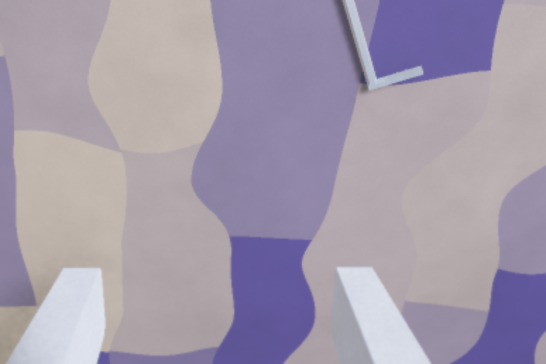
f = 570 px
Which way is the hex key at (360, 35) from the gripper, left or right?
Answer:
right
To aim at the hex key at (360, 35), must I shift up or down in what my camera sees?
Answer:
up
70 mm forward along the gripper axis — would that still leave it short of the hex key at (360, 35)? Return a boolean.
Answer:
True
